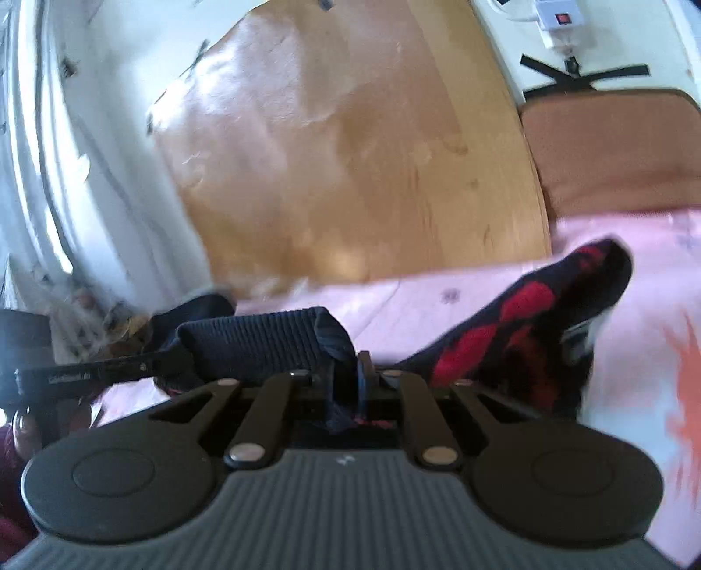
- Find the depth of point (x=113, y=509).
- Looks like 3.4 centimeters.
- Q: distance between point (x=576, y=212) and point (x=500, y=209)?
- My estimate is 12.0 centimeters.
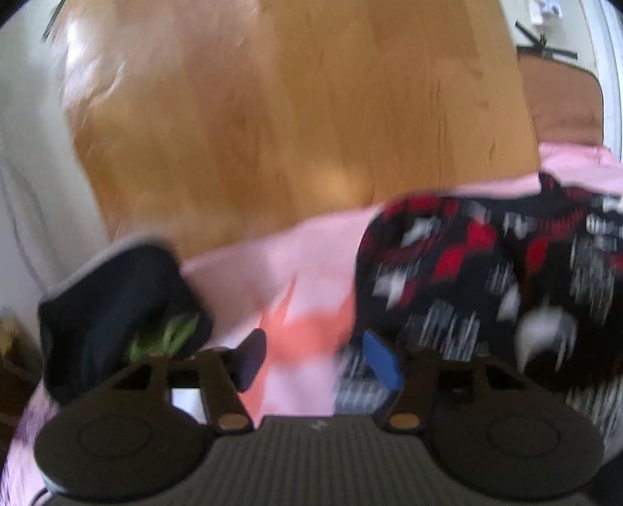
- Find the depth of point (x=205, y=227).
- Looks like 41.7 centimeters.
- Q: distance between point (x=493, y=192) and point (x=282, y=396)?
- My estimate is 41.5 centimeters.
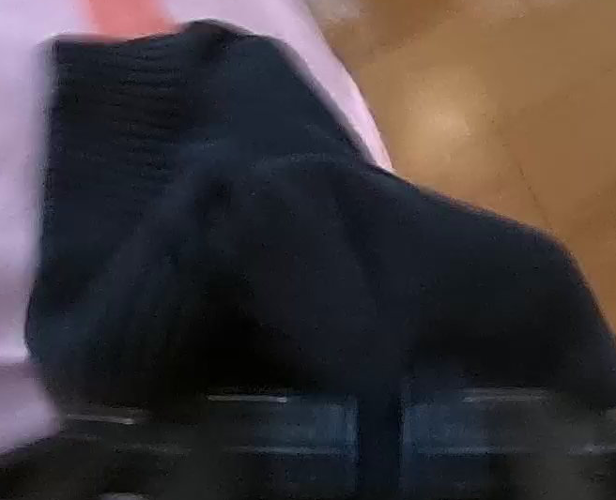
- Find the depth of point (x=568, y=99).
- Looks like 45.0 centimeters.
- Q: distance between point (x=158, y=498) and point (x=544, y=219)?
- My estimate is 42.9 centimeters.
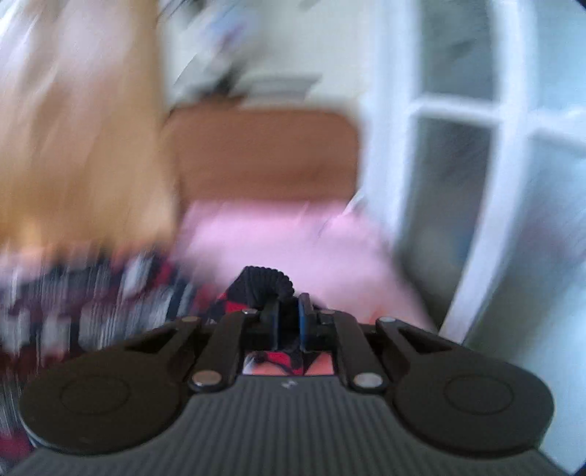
- Find the depth of point (x=494, y=305).
- Looks like 29.2 centimeters.
- Q: distance between point (x=98, y=206) and point (x=468, y=169)?
- My estimate is 64.3 centimeters.
